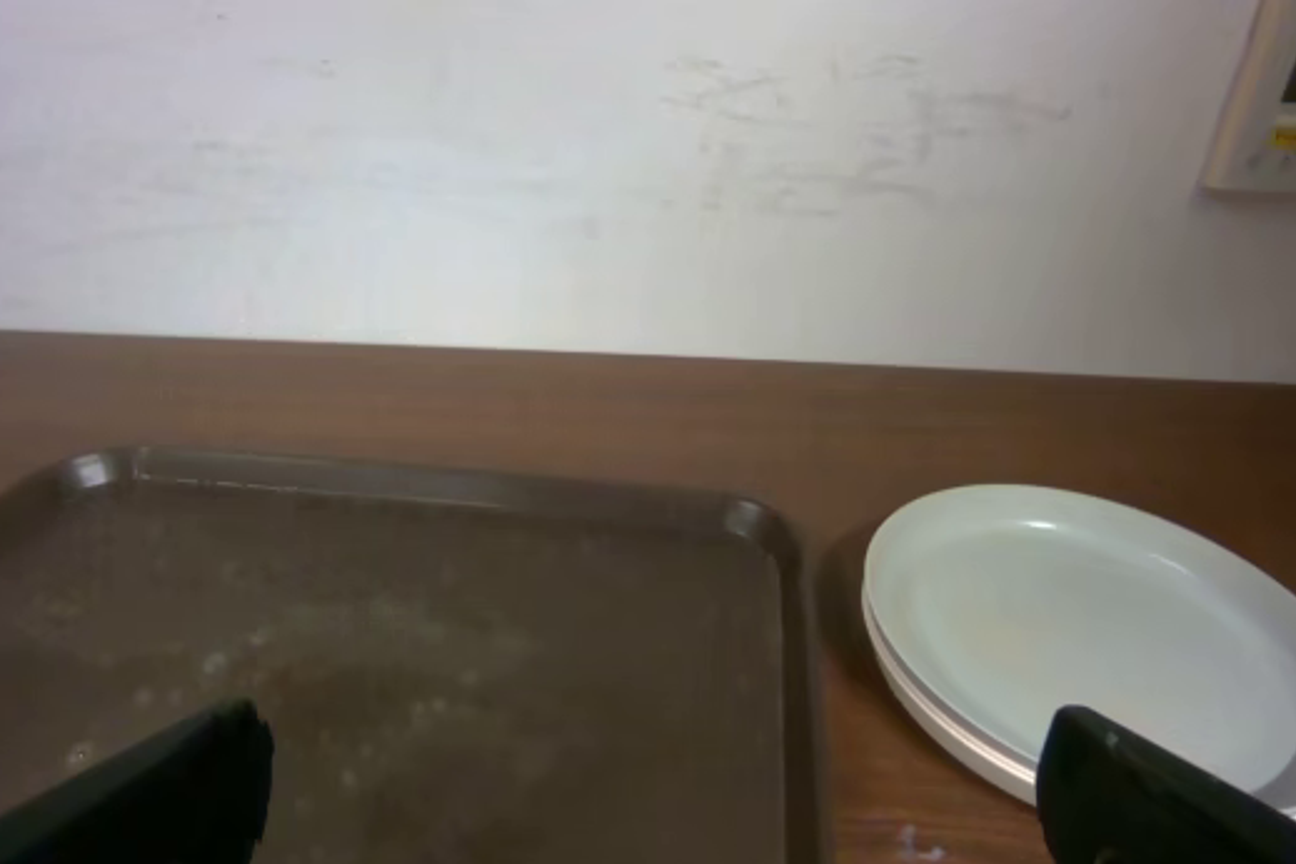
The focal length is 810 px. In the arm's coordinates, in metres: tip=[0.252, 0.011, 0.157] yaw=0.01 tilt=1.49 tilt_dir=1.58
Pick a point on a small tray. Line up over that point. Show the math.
Small tray: at (510, 645)
Spot straight below the gripper: below the picture
Offset right in the picture ≈ -0.059 m
Offset up in the picture ≈ 0.194 m
Picture right, in the arm's axes = (cos(yaw), sin(yaw)) = (cos(0.01), sin(0.01)) = (1.000, 0.010)
Picture up, in the arm's axes = (-sin(yaw), cos(yaw)) = (-0.010, 1.000)
Move = offset right × picture right + offset up × picture up = -0.059 × (1.000, 0.010) + 0.194 × (-0.010, 1.000) = (-0.061, 0.193) m
Goal = tip + move = (0.252, 0.011) + (-0.061, 0.193) = (0.191, 0.204) m
Length of the move = √((-0.061)² + 0.193²) = 0.202 m
Already lined up (within 0.02 m)? 0.202 ≥ 0.02, so no
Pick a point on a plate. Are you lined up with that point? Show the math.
Plate: at (1047, 600)
Spot straight below the gripper: below the picture
Offset right in the picture ≈ 0.179 m
Offset up in the picture ≈ 0.221 m
Picture right, in the arm's axes = (cos(yaw), sin(yaw)) = (cos(0.01), sin(0.01)) = (1.000, 0.010)
Picture up, in the arm's axes = (-sin(yaw), cos(yaw)) = (-0.010, 1.000)
Move = offset right × picture right + offset up × picture up = 0.179 × (1.000, 0.010) + 0.221 × (-0.010, 1.000) = (0.177, 0.223) m
Goal = tip + move = (0.252, 0.011) + (0.177, 0.223) = (0.429, 0.234) m
Length of the move = √(0.177² + 0.223²) = 0.285 m
Lined up (within 0.02 m)? 0.285 ≥ 0.02, so no
